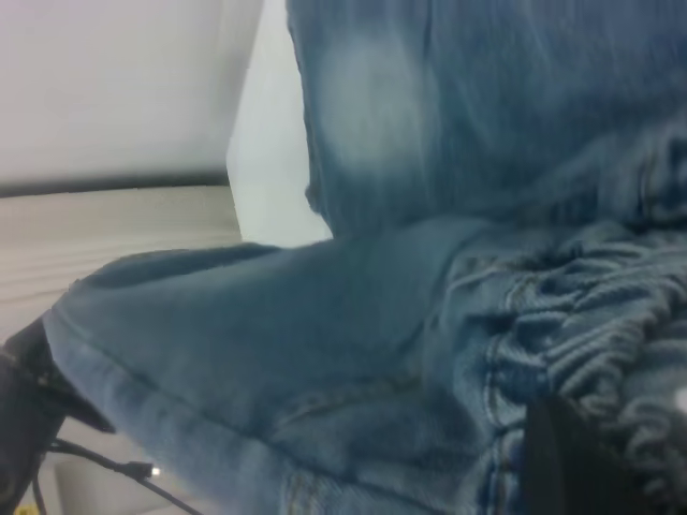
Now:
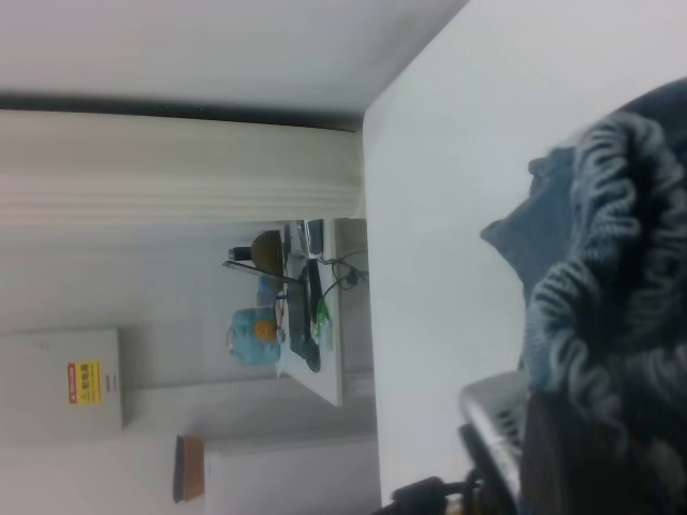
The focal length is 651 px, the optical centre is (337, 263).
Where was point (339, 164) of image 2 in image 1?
[213, 213]
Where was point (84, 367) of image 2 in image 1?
out of view
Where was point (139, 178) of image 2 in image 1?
[18, 250]
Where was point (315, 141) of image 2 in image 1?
[186, 196]
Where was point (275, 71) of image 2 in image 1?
[131, 131]
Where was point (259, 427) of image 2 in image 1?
out of view
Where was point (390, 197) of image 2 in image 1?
[251, 220]
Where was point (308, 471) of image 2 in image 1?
out of view
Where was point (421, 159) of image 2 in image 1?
[261, 170]
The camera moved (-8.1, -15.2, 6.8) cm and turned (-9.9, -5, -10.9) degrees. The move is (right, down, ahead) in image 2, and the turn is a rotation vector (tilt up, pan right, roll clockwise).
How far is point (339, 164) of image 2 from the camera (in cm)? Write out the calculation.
Same point in image 1: (213, 213)
Lens distortion: small
With the camera's turn undone = (213, 213) rotated by (9.9, 5, 10.9) degrees = (291, 81)
Shift in y = 81 - 164 = -83 px
Pixels from centre = 81 - 263 = -182 px
Depth = (focal length * move down - pixels from centre * move ahead) / shift = (651 * (-15.2) - (-182) * 6.8) / (-83) = (-9895.2 - (-1237.6)) / (-83) = -8657.6 / (-83) = 104.3 cm
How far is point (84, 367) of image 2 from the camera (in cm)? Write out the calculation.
Same point in image 1: out of view, so can't triangulate
Depth: about 306.9 cm
